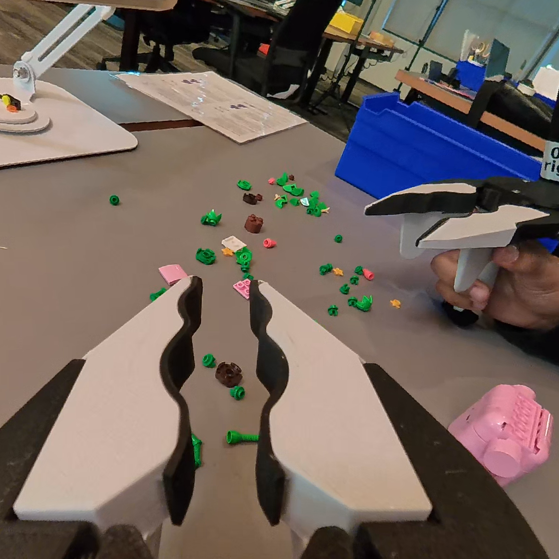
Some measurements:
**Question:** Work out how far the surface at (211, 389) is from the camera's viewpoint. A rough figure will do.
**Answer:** Looks like 0.22m.

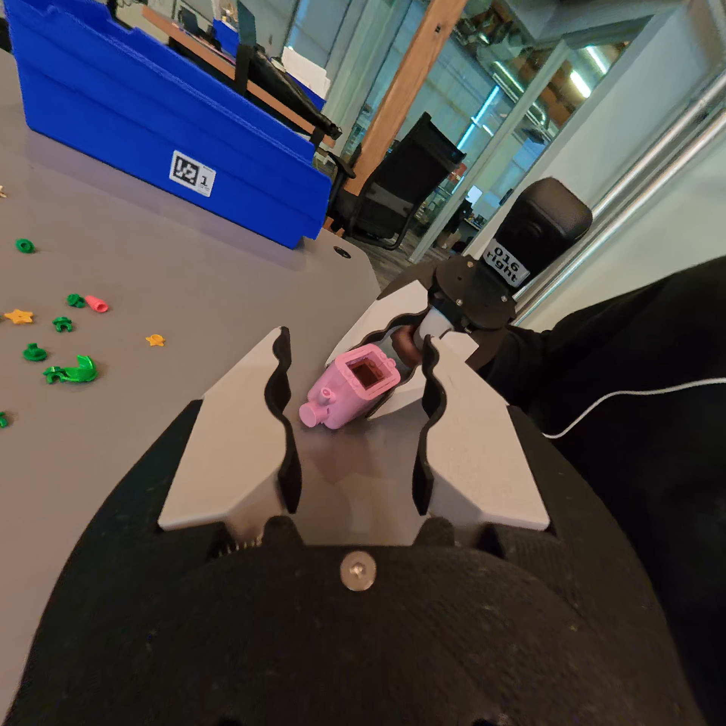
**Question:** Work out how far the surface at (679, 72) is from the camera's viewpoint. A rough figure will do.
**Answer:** Looks like 2.15m.

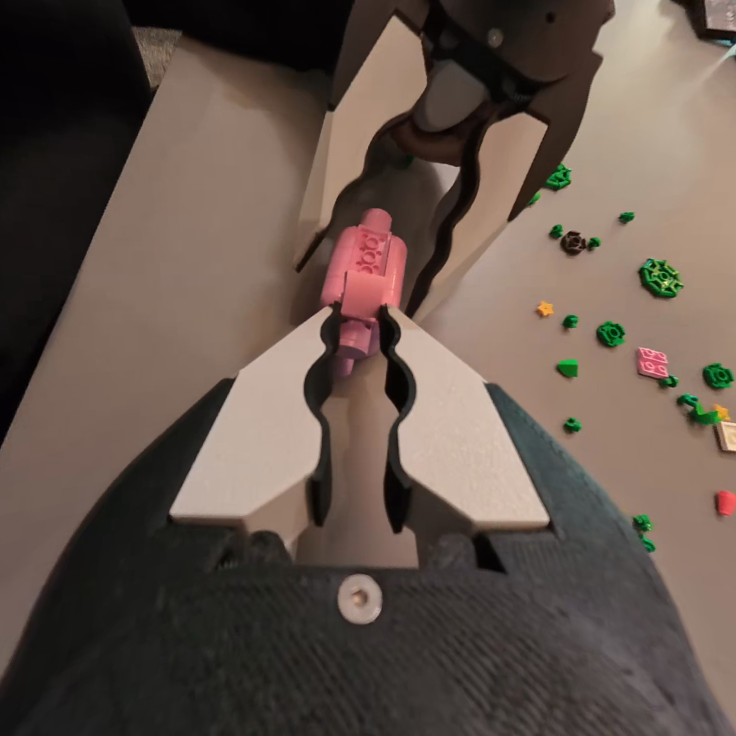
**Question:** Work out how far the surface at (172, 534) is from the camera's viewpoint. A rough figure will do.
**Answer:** Looks like 0.06m.

